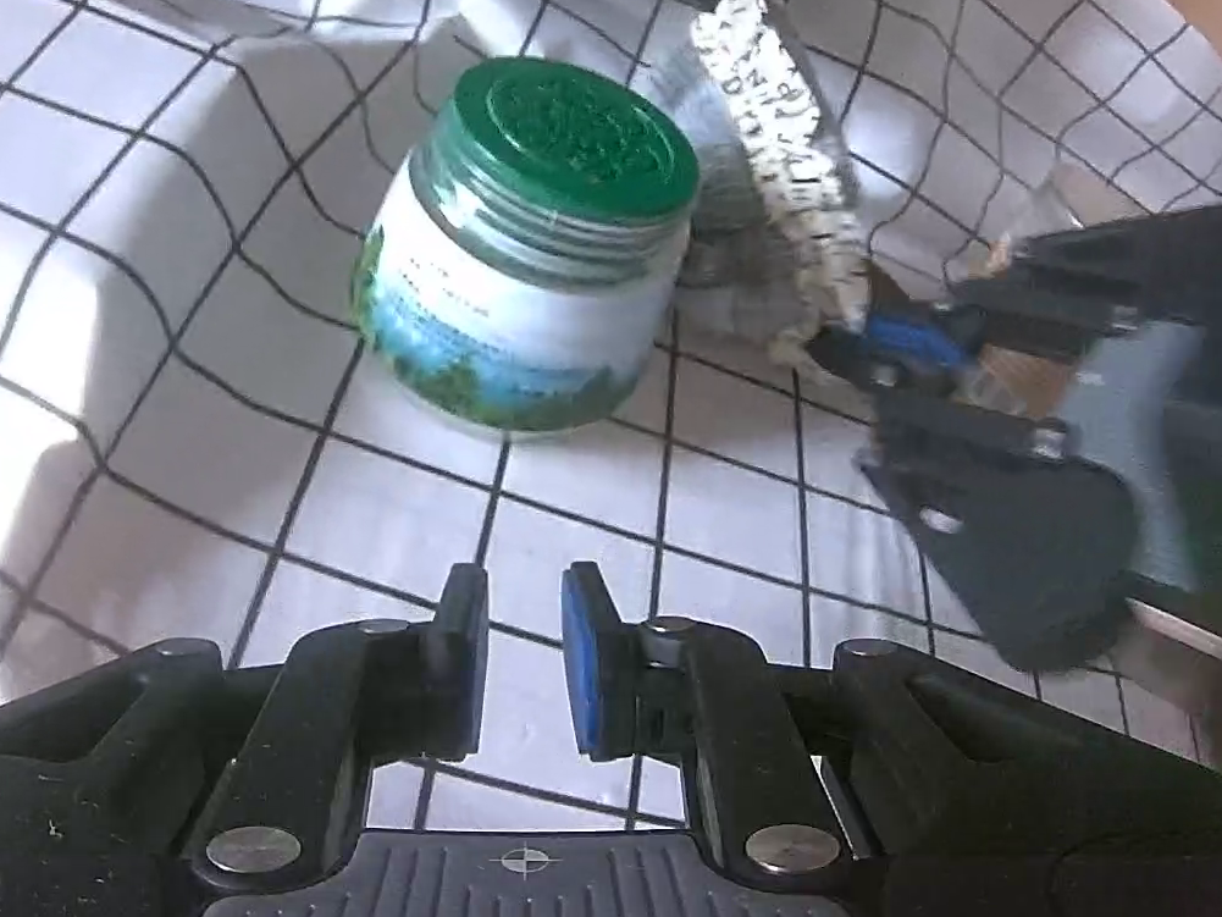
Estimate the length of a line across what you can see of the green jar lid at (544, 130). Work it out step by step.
Actual span ≈ 6.2 cm
Endpoints: (454, 94), (694, 191)
Span in pixels = √((694 − 454)² + (191 − 94)²) = 259 px
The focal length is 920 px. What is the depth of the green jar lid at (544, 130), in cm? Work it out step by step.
Depth = focal length × actual span ÷ span in pixels = 920 × 6.2 ÷ 259 = 22.0 cm
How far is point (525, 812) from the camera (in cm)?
17.9
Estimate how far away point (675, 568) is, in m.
0.24
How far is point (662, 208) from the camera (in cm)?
20.8
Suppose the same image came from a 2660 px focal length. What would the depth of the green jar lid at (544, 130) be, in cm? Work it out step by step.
Depth = focal length × actual span ÷ span in pixels = 2660 × 6.2 ÷ 259 = 63.7 cm
